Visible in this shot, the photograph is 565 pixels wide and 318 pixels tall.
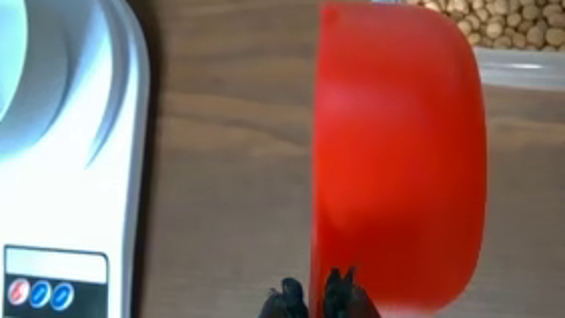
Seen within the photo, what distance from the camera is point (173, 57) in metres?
0.360

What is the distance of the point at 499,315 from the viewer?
0.939 ft

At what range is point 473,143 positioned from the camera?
4.32 inches

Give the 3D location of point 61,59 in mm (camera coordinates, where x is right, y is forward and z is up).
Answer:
(-109, 320, 50)

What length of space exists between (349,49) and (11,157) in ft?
0.860

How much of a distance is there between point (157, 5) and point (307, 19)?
9.2cm

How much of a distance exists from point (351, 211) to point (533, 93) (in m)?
0.217

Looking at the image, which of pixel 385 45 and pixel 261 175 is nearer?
pixel 385 45

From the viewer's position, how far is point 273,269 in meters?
0.325

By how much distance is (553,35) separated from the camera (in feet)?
0.785

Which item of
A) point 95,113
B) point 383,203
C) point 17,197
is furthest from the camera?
point 17,197

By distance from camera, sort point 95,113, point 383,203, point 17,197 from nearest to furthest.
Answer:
point 383,203 → point 95,113 → point 17,197

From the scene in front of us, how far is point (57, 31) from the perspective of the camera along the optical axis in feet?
1.061

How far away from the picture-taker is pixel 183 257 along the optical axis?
343 mm

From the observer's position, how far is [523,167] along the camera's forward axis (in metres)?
0.289

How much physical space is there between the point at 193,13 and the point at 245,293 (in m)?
0.154

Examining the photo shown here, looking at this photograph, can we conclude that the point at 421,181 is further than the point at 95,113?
No

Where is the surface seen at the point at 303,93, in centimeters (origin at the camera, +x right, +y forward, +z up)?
(1.1, 33.0, 3.4)

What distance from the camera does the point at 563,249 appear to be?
280mm

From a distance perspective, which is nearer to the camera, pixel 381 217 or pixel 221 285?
pixel 381 217

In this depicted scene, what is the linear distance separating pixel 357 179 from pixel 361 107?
0.012 metres

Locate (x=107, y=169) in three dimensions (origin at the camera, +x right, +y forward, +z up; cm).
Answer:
(-9.0, 33.8, -0.5)

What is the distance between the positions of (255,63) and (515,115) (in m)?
0.134
